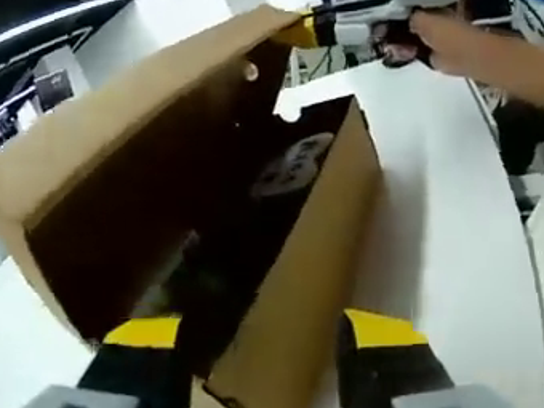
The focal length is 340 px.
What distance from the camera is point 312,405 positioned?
0.182 m

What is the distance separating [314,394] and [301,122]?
266 mm

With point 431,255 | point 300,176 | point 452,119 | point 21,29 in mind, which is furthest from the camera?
point 21,29

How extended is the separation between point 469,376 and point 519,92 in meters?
0.259

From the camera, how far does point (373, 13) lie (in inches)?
9.92

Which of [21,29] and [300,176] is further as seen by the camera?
[21,29]

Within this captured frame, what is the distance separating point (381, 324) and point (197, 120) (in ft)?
0.807

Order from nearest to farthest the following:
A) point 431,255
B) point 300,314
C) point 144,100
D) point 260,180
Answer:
point 144,100, point 300,314, point 431,255, point 260,180

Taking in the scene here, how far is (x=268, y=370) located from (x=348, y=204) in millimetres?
145

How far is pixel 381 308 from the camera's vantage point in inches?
8.70

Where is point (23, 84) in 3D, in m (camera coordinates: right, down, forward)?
(-4.072, -1.857, 4.135)

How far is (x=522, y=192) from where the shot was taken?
338 millimetres

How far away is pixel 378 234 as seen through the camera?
0.283 meters

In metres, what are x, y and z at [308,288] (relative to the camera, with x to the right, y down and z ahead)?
(0.021, 0.049, 0.190)

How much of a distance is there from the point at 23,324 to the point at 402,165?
1.988 ft

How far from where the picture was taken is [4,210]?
0.086 m

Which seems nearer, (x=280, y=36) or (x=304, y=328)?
(x=304, y=328)

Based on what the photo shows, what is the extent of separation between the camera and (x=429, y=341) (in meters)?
0.181

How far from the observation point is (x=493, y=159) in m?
0.281

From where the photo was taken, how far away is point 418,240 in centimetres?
25.4

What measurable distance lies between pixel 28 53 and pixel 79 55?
1149 mm

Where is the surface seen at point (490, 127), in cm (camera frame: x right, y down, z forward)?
(26.9, -8.7, 34.3)

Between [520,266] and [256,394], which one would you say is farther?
[520,266]
